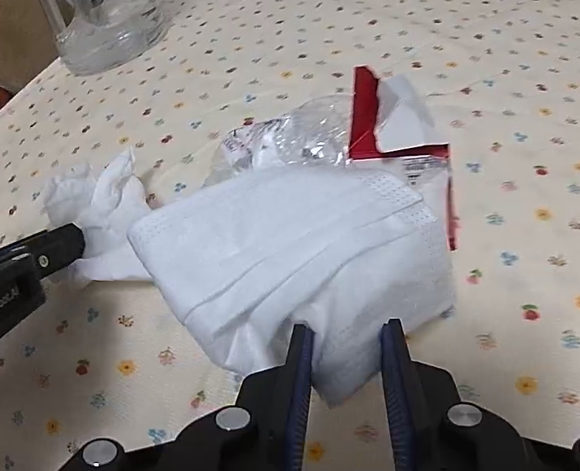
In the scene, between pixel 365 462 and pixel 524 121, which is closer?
pixel 365 462

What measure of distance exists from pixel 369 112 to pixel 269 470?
148 mm

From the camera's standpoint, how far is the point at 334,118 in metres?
0.200

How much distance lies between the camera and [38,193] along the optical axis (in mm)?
274

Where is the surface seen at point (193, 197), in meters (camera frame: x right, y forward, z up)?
(-0.037, 0.165, 0.014)

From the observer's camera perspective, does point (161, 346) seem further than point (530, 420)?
Yes

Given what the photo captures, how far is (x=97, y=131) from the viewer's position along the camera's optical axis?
31.1 centimetres

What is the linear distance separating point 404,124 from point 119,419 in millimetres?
175

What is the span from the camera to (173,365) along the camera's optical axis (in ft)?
0.577

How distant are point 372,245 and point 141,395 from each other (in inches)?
4.46

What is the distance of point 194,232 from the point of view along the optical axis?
0.156 metres

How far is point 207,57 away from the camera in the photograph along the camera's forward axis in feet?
1.148

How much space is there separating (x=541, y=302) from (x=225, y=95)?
9.60 inches

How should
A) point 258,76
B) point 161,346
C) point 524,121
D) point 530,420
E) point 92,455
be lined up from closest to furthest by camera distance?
point 92,455 → point 530,420 → point 161,346 → point 524,121 → point 258,76

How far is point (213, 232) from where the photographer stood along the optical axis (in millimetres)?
155

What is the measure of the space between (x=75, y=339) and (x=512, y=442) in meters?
0.193

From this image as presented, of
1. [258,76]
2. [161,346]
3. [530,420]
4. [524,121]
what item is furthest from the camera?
[258,76]

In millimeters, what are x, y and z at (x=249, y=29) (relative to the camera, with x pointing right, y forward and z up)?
(-41, 374, 188)

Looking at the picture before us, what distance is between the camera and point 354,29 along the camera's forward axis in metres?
0.337

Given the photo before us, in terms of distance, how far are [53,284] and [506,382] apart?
225mm

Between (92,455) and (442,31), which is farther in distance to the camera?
(442,31)

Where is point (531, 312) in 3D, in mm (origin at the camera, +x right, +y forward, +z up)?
(97, 158, -32)

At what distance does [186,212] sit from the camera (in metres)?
0.162
